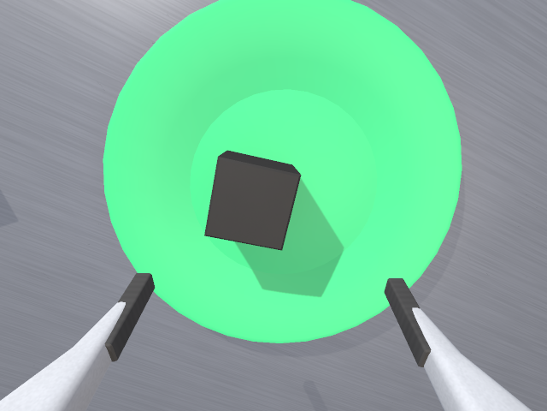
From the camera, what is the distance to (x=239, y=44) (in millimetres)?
171

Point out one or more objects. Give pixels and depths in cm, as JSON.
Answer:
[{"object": "plate", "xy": [304, 115], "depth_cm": 19.4}, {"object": "cube", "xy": [251, 199], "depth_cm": 15.9}]

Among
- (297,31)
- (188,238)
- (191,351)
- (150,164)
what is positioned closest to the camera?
(297,31)

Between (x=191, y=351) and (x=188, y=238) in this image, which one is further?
(x=191, y=351)

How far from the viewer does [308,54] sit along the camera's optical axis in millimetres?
177

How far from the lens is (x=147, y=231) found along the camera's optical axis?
0.20 meters

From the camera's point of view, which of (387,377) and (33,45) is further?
(387,377)

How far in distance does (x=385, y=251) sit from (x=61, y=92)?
0.26 metres

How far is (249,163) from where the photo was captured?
0.16m

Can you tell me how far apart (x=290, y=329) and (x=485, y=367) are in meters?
0.20

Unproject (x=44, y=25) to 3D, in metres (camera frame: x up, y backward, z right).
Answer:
(0.114, -0.176, -0.145)

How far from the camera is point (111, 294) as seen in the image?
9.01 inches

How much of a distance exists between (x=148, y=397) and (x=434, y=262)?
28.5 cm

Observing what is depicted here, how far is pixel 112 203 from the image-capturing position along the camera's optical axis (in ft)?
0.61

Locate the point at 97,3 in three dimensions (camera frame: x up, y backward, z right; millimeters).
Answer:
(126, -174, -111)

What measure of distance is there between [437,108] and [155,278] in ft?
0.74

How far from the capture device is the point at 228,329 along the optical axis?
0.715ft

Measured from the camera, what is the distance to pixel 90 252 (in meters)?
0.22
